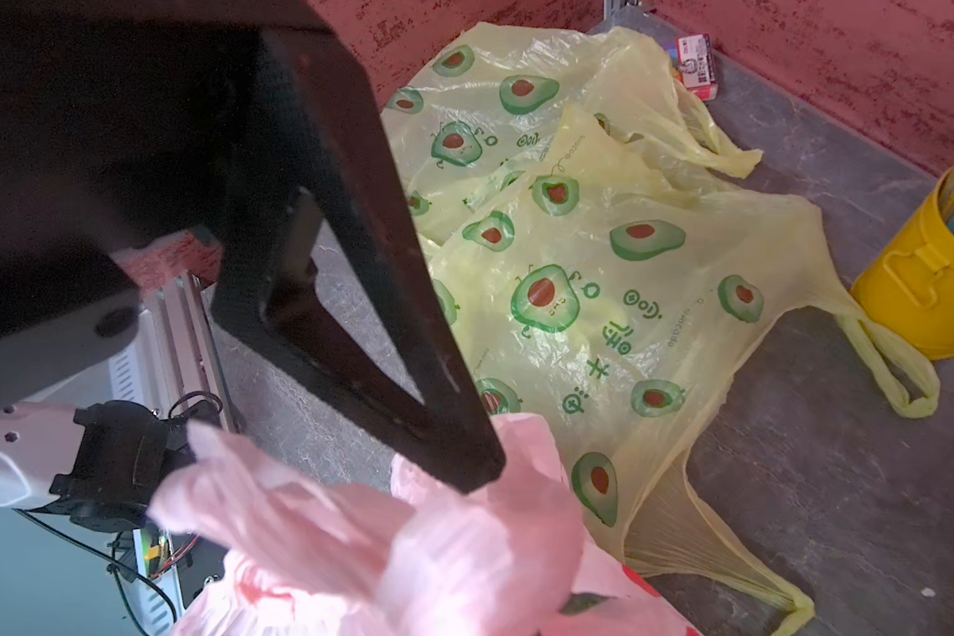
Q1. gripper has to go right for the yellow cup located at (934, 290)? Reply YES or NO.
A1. YES

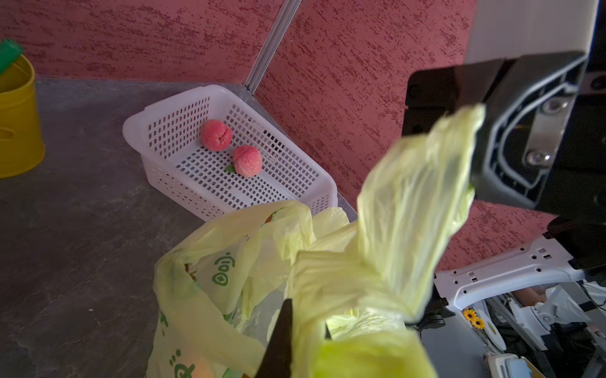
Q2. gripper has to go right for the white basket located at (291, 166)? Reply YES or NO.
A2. NO

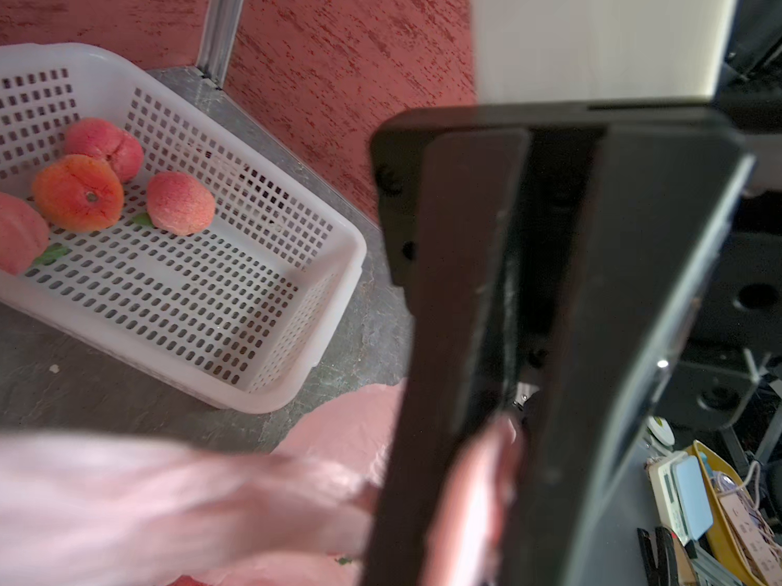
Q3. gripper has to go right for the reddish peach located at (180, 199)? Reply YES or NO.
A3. NO

